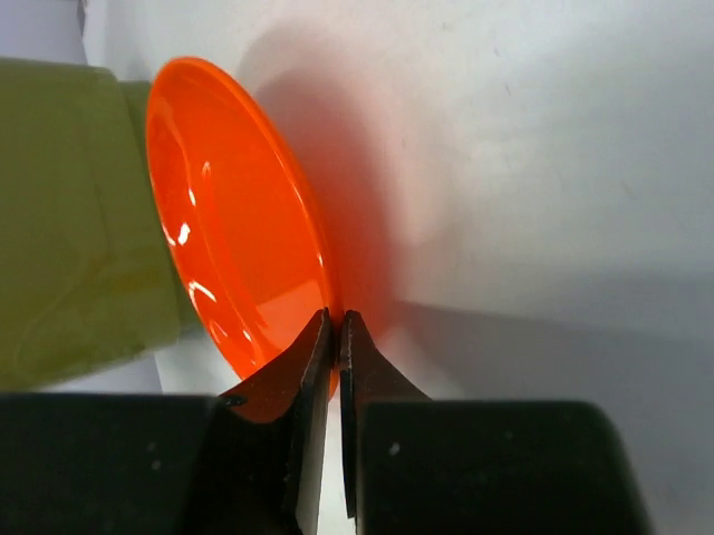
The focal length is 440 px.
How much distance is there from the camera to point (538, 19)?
0.319ft

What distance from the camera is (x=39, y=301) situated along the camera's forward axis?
283mm

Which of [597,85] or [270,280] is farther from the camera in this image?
[270,280]

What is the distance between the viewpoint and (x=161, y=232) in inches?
13.00

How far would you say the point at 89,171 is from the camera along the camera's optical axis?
30.3 cm

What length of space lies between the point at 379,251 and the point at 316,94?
6.9 centimetres

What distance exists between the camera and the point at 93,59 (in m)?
0.60

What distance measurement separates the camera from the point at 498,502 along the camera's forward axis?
0.099ft

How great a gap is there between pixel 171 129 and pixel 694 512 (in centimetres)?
22.2

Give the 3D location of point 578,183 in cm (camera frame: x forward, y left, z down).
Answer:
(9.7, -5.0, -2.0)

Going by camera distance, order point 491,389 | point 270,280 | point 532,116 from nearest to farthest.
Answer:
point 532,116
point 491,389
point 270,280

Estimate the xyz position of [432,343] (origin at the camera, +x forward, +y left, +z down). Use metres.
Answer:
(0.147, -0.025, 0.023)

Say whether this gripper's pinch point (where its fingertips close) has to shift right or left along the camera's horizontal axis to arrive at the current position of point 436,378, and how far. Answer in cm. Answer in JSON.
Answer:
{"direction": "right", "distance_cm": 3.3}

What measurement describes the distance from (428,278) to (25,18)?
755 millimetres

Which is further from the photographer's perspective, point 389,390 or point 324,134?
point 324,134

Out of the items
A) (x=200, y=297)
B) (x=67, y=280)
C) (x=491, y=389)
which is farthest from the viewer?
(x=67, y=280)

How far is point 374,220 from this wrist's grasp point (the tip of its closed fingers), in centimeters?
4.0

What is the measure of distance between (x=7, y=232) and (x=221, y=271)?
15.1 cm

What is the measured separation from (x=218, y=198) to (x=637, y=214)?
0.18m

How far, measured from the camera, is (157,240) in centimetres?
32.8

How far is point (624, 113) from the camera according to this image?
0.09 metres

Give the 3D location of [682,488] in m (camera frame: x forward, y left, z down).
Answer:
(0.092, -0.069, 0.046)

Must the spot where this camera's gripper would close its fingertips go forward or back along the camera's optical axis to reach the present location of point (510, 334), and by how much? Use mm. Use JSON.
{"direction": "back", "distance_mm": 29}

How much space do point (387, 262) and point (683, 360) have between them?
3.65 inches

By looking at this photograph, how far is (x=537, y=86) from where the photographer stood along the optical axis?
10.0 cm

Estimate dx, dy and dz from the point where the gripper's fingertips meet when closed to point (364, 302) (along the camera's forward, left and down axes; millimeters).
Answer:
(26, -9, -5)

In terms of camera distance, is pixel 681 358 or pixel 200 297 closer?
pixel 681 358
